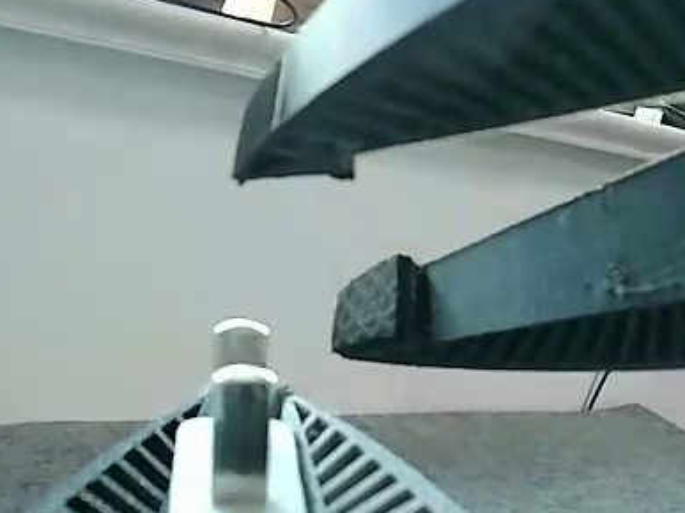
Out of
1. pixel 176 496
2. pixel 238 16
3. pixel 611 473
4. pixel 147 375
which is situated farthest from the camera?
pixel 611 473

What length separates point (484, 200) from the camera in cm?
60.3

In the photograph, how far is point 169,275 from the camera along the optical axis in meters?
0.509

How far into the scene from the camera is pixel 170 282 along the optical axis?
511 mm

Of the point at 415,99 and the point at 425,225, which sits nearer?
the point at 415,99

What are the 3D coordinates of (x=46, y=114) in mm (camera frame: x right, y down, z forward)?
(-166, -80, 440)

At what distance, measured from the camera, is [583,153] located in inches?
24.76

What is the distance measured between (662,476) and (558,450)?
3.44 inches

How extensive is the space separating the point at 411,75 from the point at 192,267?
447mm

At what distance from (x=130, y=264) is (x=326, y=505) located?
419 millimetres

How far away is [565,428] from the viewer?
733 mm

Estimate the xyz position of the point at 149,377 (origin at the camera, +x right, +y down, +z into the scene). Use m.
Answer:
(-0.129, 0.081, 0.525)

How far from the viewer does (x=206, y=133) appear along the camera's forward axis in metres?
0.485

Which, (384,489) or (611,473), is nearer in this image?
(384,489)

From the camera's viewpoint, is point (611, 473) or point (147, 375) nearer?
point (147, 375)

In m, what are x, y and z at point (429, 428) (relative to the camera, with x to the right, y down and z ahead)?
(0.070, 0.140, 0.651)

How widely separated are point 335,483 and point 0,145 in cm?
39.5

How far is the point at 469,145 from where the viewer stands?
58.0cm

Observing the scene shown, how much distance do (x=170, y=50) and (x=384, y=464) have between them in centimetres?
35.5

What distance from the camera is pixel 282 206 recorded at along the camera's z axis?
0.529m

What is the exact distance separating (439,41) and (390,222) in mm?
496

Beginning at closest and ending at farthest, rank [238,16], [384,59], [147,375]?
[384,59] < [238,16] < [147,375]

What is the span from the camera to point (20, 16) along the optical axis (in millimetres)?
382
